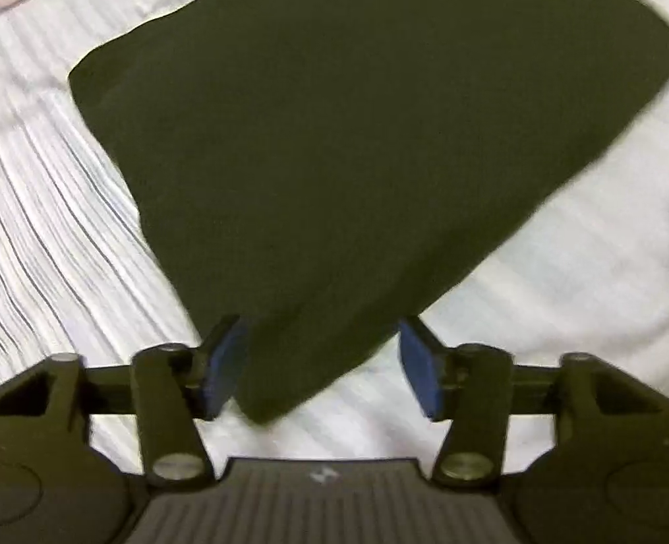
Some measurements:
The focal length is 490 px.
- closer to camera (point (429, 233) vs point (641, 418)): point (641, 418)
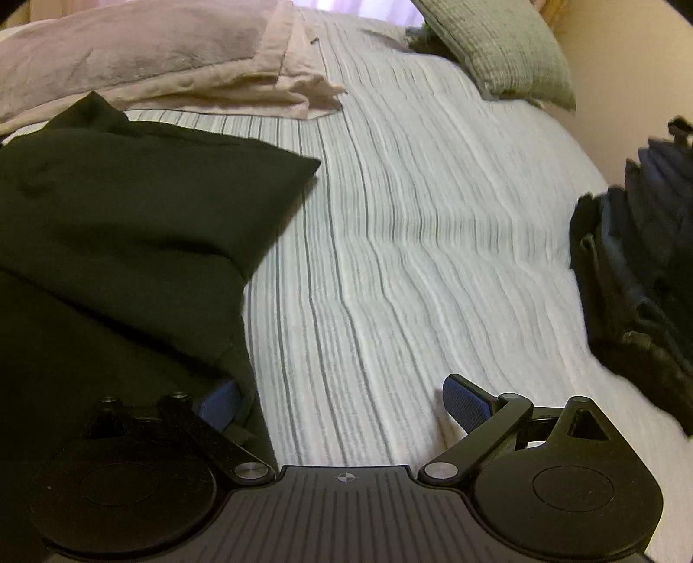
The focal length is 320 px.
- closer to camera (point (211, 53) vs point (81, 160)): point (81, 160)
